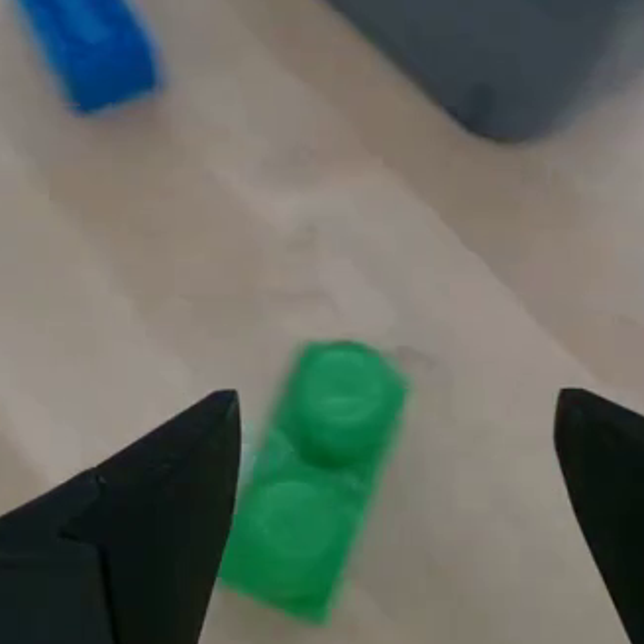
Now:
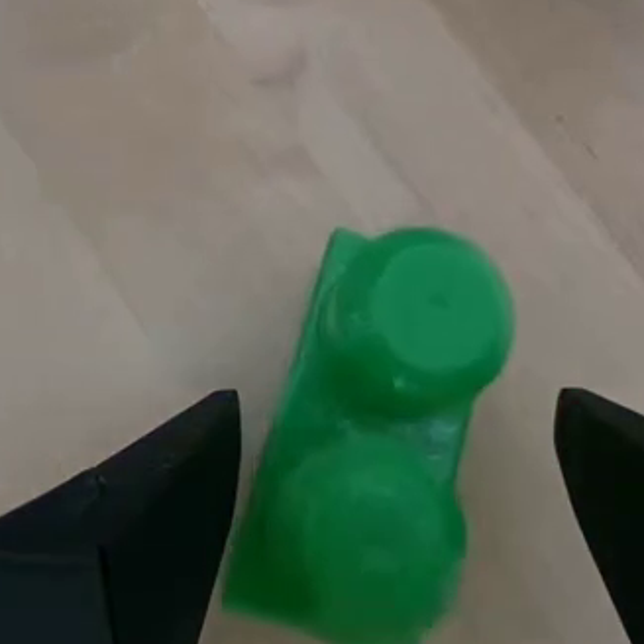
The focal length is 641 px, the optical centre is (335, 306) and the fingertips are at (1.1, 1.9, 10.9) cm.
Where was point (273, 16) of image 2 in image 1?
[291, 202]
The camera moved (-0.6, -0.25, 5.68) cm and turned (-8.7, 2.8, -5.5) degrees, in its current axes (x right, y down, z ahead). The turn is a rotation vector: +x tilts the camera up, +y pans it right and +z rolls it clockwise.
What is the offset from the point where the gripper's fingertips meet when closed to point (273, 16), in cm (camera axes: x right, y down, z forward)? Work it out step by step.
Match in image 1: (291, 202)
Lens distortion: small
Corrected for the turn = (291, 202) rotated by (8.7, -2.8, 5.5) degrees = (273, 93)
Parallax in y = 93 − 16 = 77 px
Pixels from centre = 93 − 306 = -213 px
Depth = (focal length × move down − pixels from centre × move ahead) / parallax = (641 × (-0.25) − (-213) × 5.68) / 77 = (-160.25 − (-1209.84)) / 77 = 1049.59 / 77 = 13.6 cm
Right of the camera = (x − centre x) × depth / focal length = (273 − 335) × 13.6 / 641 = -1.3 cm
Down from the camera = (y − centre y) × depth / focal length = (16 − 306) × 13.6 / 641 = -6.2 cm
Offset = (right, down, depth) − fingertips = (-1.3, -6.2, 13.6) − (1.1, 1.9, 10.9) = (-2.4, -8.1, 2.7) cm
Between the fingers? no
